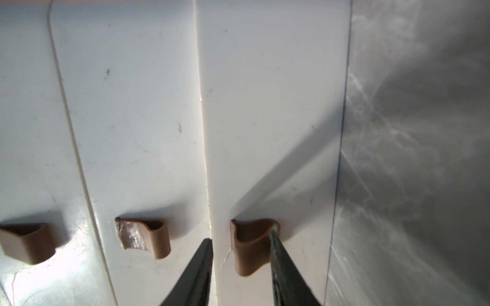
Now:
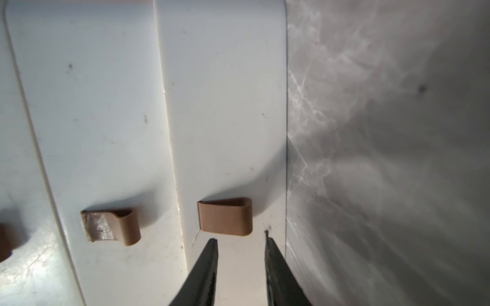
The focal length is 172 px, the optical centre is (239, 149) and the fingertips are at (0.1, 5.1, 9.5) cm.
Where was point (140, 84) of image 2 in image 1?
[172, 91]
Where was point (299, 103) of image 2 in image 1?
[366, 116]
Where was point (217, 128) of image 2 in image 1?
[255, 142]
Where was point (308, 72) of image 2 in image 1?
[386, 78]
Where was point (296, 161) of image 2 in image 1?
[353, 186]
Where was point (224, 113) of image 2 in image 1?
[265, 124]
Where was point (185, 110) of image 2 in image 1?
[220, 120]
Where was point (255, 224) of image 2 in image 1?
[290, 248]
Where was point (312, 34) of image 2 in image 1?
[399, 28]
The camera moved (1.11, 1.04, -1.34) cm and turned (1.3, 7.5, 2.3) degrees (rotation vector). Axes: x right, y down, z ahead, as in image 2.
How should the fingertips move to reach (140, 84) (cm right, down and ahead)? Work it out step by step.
In image 1: (172, 91)
Lens distortion: small
Without the rotation = (172, 91) rotated by (-1.3, -7.5, -2.3) degrees = (143, 95)
Parallax in y = 95 - 84 = 11 px
Pixels from centre = 95 - 149 = -54 px
Depth = (focal length * move down - pixels from centre * move ahead) / parallax = (172 * 1.04 - (-54) * (-1.34)) / 11 = (178.88 - 72.36) / 11 = 106.52 / 11 = 9.7 cm
Right of the camera ≈ -5.6 cm
Down from the camera ≈ -3.5 cm
Offset = (right, down, depth) - fingertips = (-5.6, -3.5, 9.7) - (0.1, 5.1, 9.5) = (-5.7, -8.6, 0.2) cm
Would closing now pinch that exact spot? no
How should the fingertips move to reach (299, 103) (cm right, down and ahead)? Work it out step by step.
In image 1: (366, 116)
Lens distortion: small
Without the rotation = (366, 116) rotated by (-1.3, -7.5, -2.3) degrees = (333, 118)
Parallax in x = 333 - 299 = 34 px
Pixels from centre = 333 - 239 = 94 px
Depth = (focal length * move right - pixels from centre * move ahead) / parallax = (172 * 1.11 - 94 * (-1.34)) / 34 = (190.92 - (-125.96)) / 34 = 316.88 / 34 = 9.3 cm
Right of the camera = (x - centre x) * depth / focal length = (299 - 239) * 9.3 / 172 = 3.2 cm
Down from the camera = (y - centre y) * depth / focal length = (103 - 149) * 9.3 / 172 = -2.5 cm
Offset = (right, down, depth) - fingertips = (3.2, -2.5, 9.3) - (0.1, 5.1, 9.5) = (3.1, -7.6, -0.2) cm
Would closing now pinch that exact spot? no
